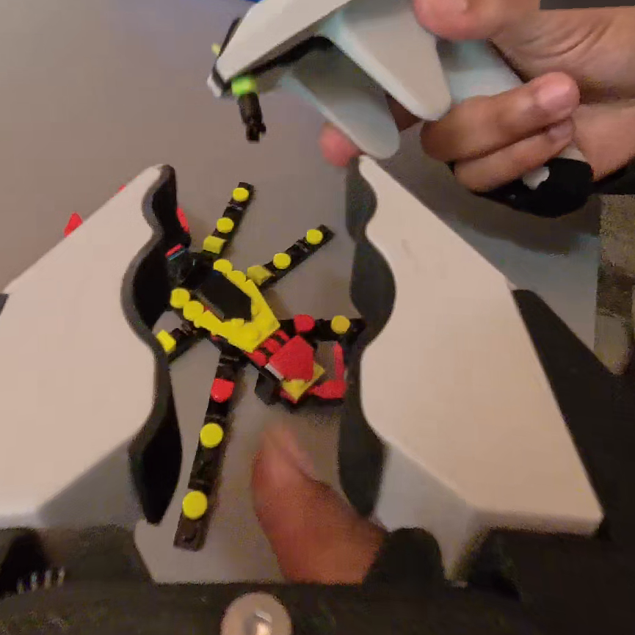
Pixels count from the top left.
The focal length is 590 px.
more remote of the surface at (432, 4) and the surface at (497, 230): The surface at (497, 230).
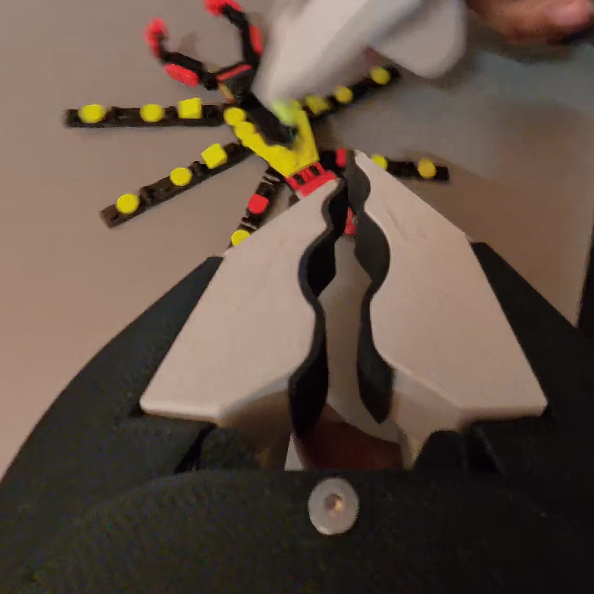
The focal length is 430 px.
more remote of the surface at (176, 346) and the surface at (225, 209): The surface at (225, 209).
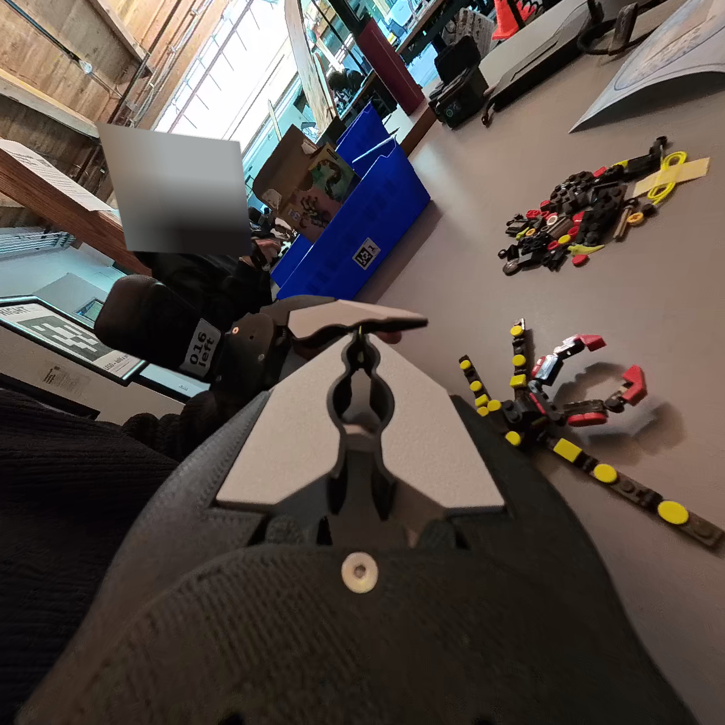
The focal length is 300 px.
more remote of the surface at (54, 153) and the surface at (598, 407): The surface at (54, 153).
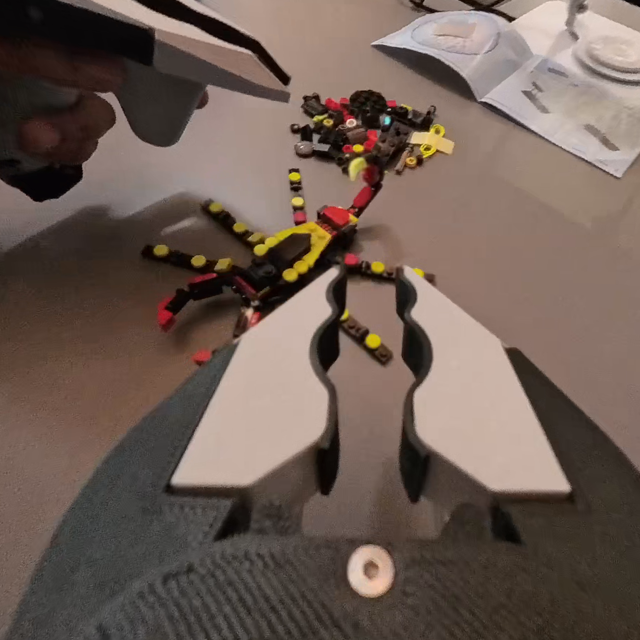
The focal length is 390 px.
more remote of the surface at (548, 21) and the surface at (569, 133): The surface at (548, 21).
